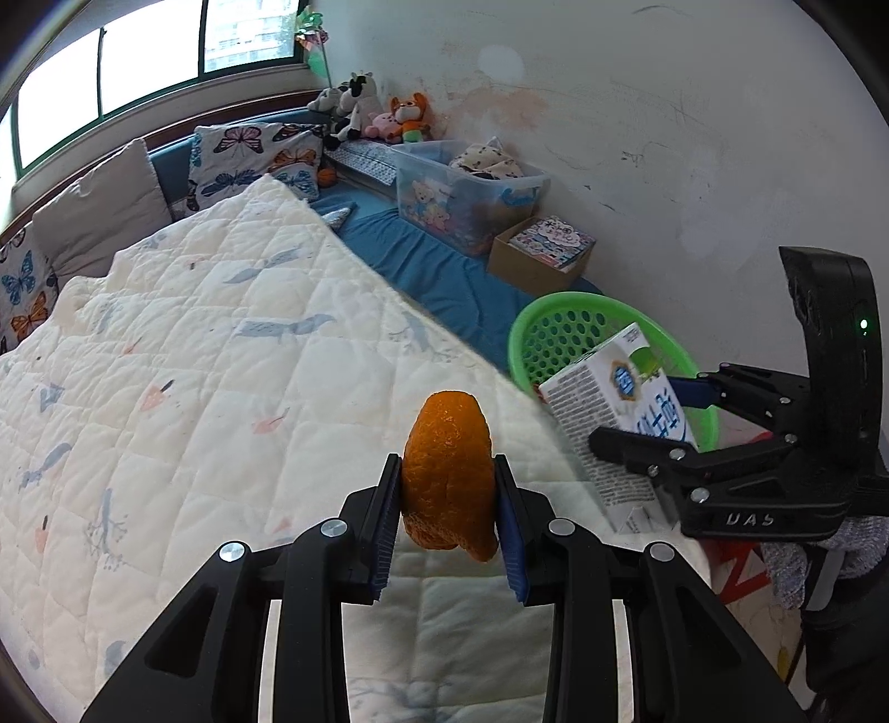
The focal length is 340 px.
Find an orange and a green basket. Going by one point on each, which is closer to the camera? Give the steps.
Orange: pixel (449, 493), depth: about 9.7 cm
Green basket: pixel (557, 327), depth: about 41.9 cm
Compare the depths: 9.7 < 41.9
Closer to the camera: orange
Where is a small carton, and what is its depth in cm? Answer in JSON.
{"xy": [615, 385], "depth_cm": 15.4}
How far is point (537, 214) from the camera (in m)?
0.97
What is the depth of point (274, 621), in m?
0.12
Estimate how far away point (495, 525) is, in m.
0.10
